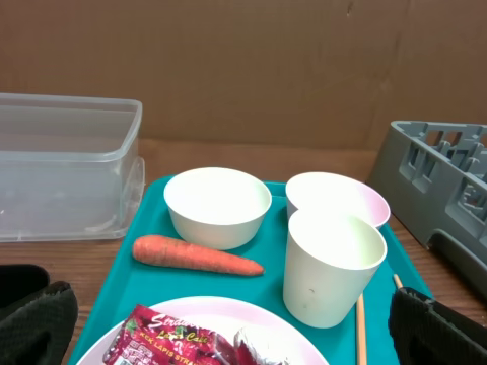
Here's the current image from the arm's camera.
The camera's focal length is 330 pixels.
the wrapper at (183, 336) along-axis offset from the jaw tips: 0.10 m
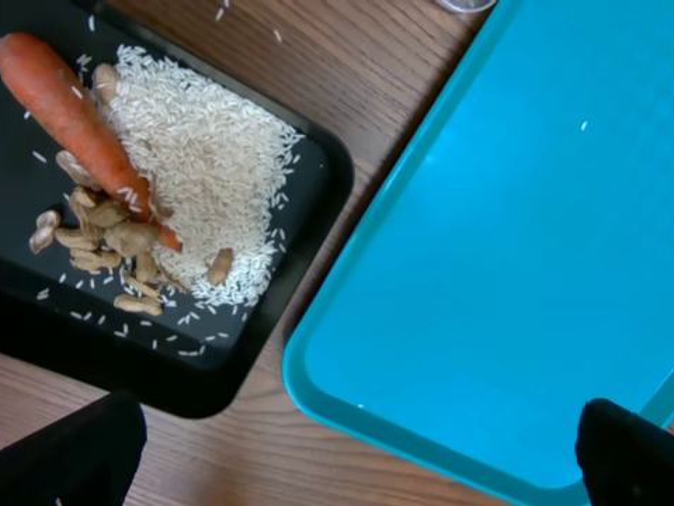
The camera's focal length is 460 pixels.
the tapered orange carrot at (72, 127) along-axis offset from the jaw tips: 0.16 m
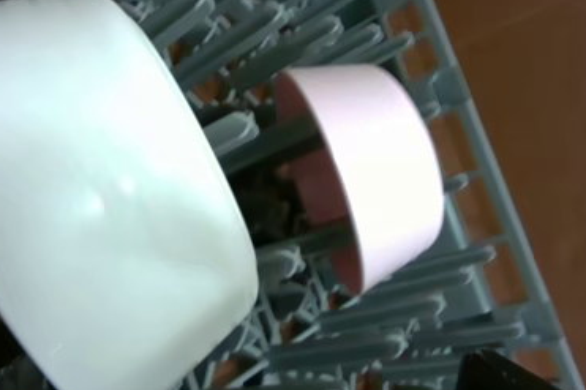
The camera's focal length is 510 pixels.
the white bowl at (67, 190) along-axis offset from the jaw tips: 0.01 m
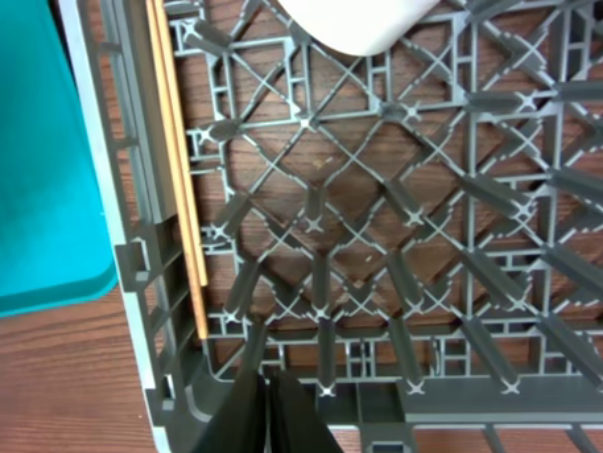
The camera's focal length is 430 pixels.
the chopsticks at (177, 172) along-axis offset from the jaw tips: 0.22 m
